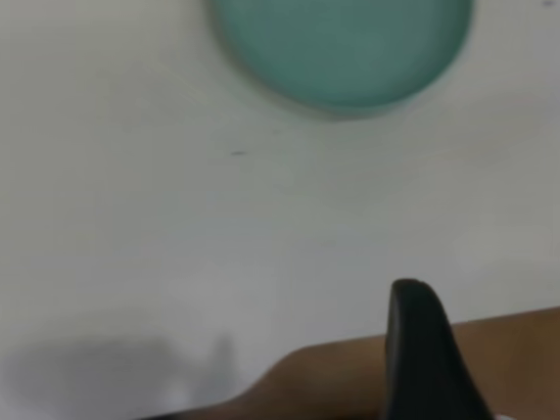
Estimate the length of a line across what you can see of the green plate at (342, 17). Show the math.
Real size ≈ 19.7 cm
Edge pixels: (213, 22), (470, 22)
Size in pixels = 470 - 213 = 257 px
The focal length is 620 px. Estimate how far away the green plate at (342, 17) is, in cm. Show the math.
Distance = focal length × real size / size in pixels = 620 × 19.7 / 257 = 47.5 cm
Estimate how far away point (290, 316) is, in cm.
40.8
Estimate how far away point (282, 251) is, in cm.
41.7
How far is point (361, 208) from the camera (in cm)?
43.6
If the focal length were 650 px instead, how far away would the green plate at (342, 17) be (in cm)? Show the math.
Distance = focal length × real size / size in pixels = 650 × 19.7 / 257 = 49.8 cm
